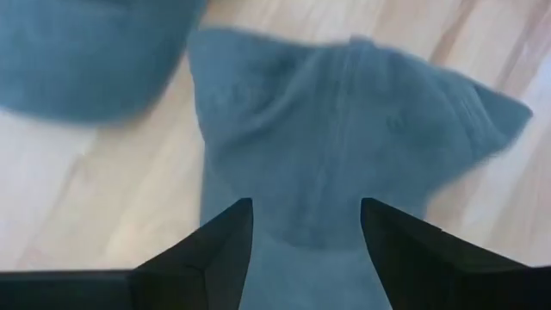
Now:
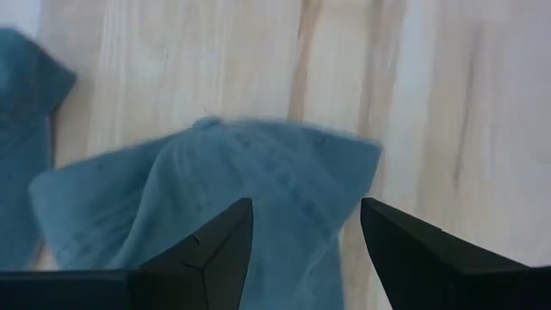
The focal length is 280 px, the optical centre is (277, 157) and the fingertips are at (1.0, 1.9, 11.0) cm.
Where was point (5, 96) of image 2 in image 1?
out of view
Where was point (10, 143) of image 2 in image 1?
out of view
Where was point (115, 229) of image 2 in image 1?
[259, 96]
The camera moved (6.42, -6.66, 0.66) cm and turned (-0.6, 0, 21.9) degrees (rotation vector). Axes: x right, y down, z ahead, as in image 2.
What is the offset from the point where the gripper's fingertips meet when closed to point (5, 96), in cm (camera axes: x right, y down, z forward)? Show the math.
Match in image 1: out of view, so can't triangulate
Estimated depth: about 17.0 cm
Right of the camera: about -16.8 cm
Down from the camera: about -3.8 cm
From the fingertips = (right, down, depth) - fingertips = (-16.8, -3.8, 17.0) - (1.0, 1.9, 11.0) = (-17.8, -5.7, 6.0) cm
Between the fingers? no
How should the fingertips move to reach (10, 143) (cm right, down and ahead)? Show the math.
Match in image 1: out of view, so can't triangulate
Estimated depth: about 18.2 cm
Right of the camera: about -17.6 cm
Down from the camera: about -1.0 cm
From the fingertips = (right, down, depth) - fingertips = (-17.6, -1.0, 18.2) - (1.0, 1.9, 11.0) = (-18.6, -2.9, 7.2) cm
Between the fingers? no
